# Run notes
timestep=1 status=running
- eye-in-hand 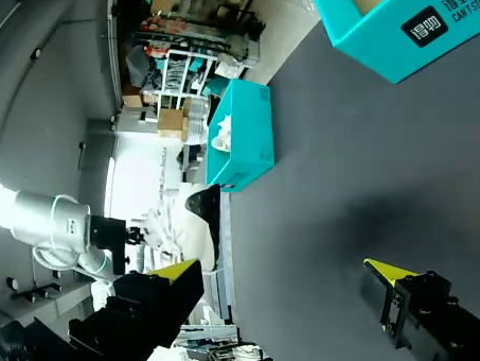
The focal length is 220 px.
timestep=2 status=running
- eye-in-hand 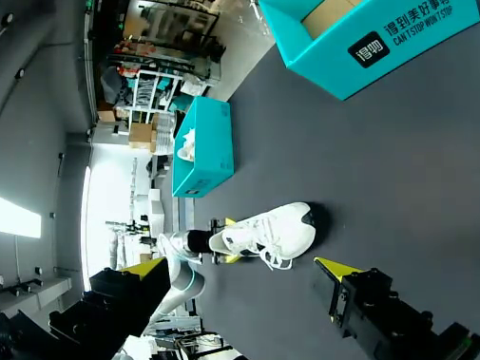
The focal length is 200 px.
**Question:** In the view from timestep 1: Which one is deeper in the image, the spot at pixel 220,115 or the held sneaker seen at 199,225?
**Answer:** the spot at pixel 220,115

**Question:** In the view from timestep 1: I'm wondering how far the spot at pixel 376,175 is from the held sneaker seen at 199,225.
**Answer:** around 279 mm

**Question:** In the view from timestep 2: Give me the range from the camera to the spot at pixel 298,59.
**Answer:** around 231 mm

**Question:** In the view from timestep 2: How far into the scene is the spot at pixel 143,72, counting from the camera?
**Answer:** around 2749 mm

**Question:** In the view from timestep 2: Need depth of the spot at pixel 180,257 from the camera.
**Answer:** around 645 mm

